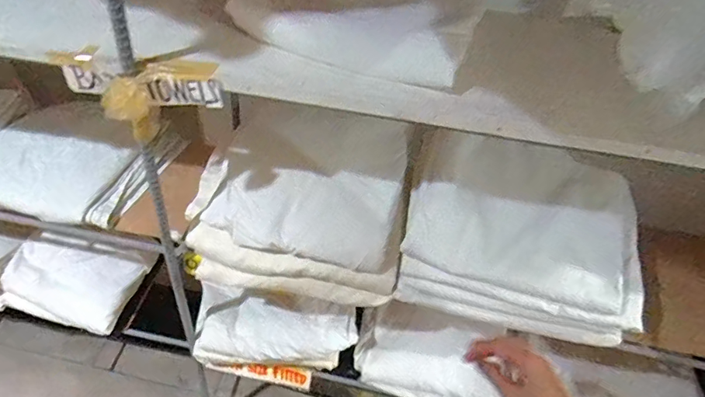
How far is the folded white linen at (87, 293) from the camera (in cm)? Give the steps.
Endpoints: (8, 262), (132, 297)
Actual span ≈ 30.5 cm
Apparent span = √((132 − 8)² + (297 − 262)²) = 129 px
Focal length ≈ 460 px
Depth = focal length × actual span ÷ apparent span = 460 × 30.5 ÷ 129 = 108.8 cm
